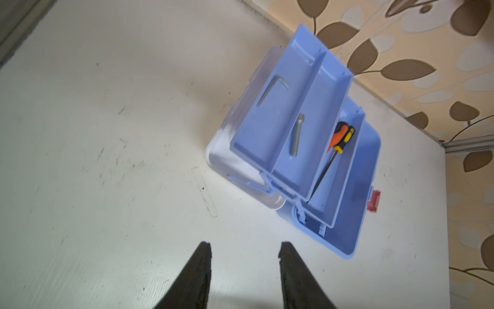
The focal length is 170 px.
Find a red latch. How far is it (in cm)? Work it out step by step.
Position in the image: (373, 203)
Opposite edges: (371, 211), (376, 190)
Size in the image = √((376 − 371)² + (211 − 190)²) = 22 px
Physical size ≈ 4.5 cm
Distance from the camera = focal length × physical size / size in the image = 170 × 4.5 / 22 = 34.8 cm
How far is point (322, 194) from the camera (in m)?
0.305
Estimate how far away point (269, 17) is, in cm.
44.7
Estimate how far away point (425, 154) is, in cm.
58.8
